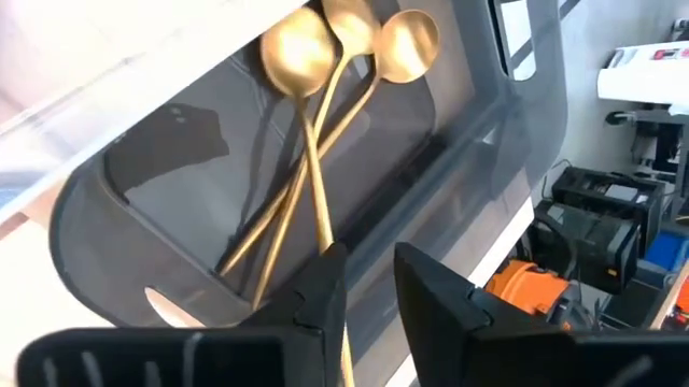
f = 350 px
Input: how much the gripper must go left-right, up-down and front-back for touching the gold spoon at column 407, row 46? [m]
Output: 0.025 right, 0.065 up, 0.112 forward
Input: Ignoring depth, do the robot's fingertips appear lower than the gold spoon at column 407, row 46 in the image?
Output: yes
